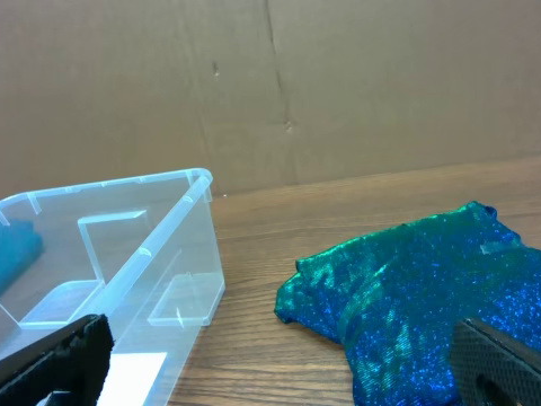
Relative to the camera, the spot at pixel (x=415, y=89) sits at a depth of 57.1 cm.
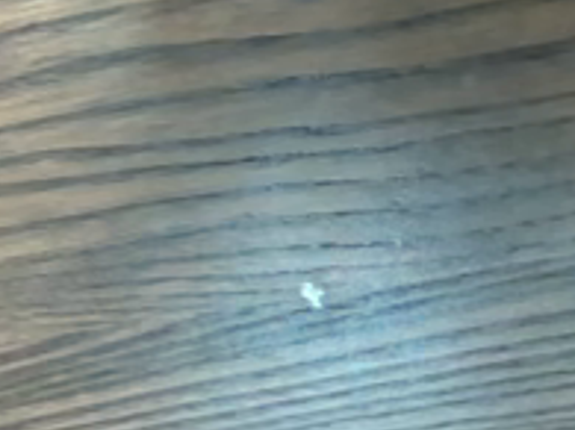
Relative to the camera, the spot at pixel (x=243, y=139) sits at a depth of 17.5 cm.
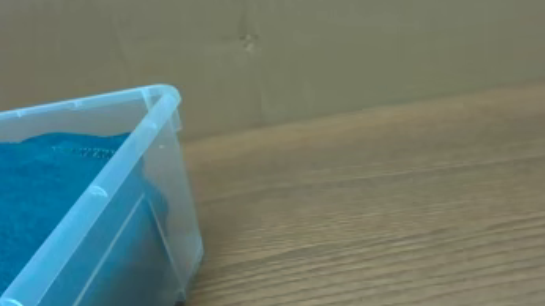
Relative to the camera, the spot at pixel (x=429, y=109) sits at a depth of 57.7 cm.
